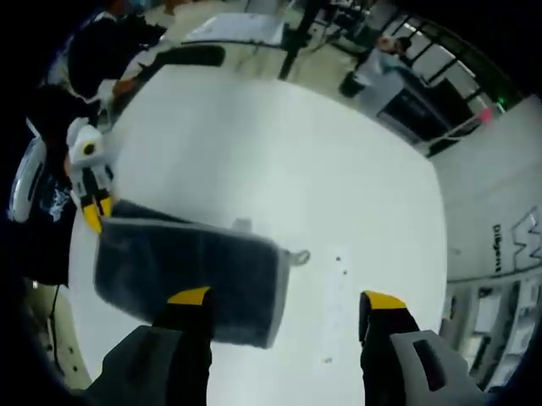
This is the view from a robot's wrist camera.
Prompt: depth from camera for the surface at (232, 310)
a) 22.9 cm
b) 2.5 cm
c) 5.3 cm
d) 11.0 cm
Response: a

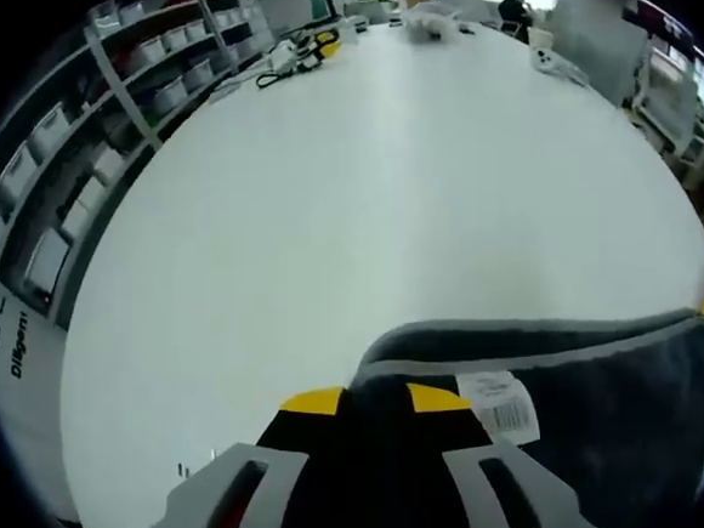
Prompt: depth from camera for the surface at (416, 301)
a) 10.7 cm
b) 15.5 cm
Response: b

